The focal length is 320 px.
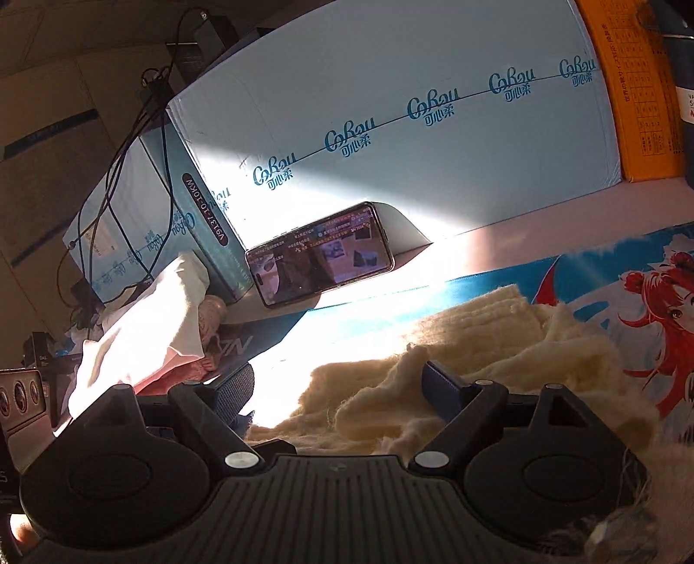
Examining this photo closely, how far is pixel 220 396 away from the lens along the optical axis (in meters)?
0.101

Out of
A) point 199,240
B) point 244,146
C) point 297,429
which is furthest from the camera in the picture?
point 199,240

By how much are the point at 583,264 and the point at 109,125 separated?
2.945 m

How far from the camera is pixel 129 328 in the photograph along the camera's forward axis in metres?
0.328

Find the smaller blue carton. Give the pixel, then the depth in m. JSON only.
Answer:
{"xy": [204, 225], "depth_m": 0.408}

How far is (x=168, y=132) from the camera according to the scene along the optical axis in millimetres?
351

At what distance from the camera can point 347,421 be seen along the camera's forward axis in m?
0.137

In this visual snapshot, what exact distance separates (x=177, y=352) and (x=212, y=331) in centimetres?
5.7

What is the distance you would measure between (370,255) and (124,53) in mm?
3381

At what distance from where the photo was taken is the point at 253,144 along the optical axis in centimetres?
30.3

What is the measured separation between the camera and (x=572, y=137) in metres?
0.241

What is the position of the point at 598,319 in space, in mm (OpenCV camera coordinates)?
(166, 19, 154)

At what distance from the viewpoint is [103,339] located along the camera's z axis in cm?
33.7

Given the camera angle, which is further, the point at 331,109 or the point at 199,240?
the point at 199,240

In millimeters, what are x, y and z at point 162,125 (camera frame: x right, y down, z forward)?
(-225, -214, 341)

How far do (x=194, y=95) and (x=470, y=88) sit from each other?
11.06 inches

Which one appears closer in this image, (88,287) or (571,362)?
(571,362)

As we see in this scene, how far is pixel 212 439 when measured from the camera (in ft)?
0.208
